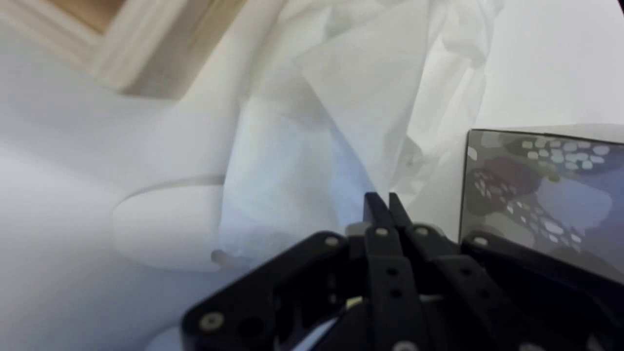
Next: the spot at pixel 123,175 or the spot at pixel 267,282, which is closer to the camera?
spot at pixel 267,282
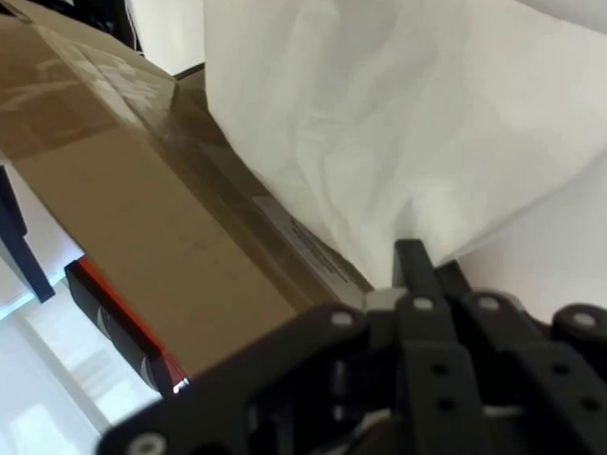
Next: the spot at pixel 424,266 or the spot at pixel 374,434, which is closer to the camera?
spot at pixel 374,434
